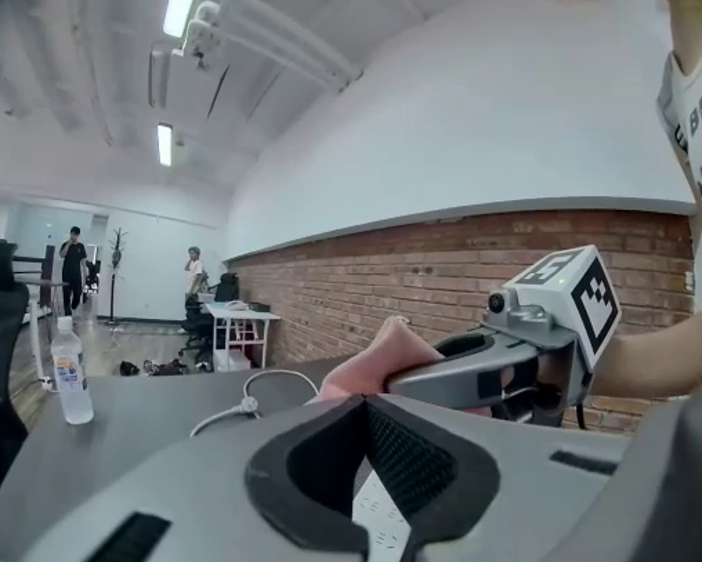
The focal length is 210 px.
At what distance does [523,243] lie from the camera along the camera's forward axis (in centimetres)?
66.1

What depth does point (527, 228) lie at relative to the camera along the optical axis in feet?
2.138

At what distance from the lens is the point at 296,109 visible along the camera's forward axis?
2217 millimetres

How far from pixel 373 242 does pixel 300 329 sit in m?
0.984

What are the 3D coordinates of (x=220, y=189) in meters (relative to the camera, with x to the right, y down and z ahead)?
(-2.999, -2.121, 4.202)

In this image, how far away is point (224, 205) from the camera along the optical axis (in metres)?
4.293

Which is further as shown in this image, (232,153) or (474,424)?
(232,153)

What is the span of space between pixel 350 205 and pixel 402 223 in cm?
38.2

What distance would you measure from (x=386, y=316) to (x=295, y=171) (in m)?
1.685

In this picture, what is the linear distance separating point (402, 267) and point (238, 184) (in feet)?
14.722

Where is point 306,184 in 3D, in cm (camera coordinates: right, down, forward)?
(-38.7, -83.4, 170.1)

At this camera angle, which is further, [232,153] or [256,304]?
[232,153]

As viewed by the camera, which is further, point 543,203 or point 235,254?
point 235,254

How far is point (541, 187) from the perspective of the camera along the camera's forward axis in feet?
1.707

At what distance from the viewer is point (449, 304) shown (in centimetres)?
86.0

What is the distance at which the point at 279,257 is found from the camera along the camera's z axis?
7.208 feet

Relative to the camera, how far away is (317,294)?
1.601 metres
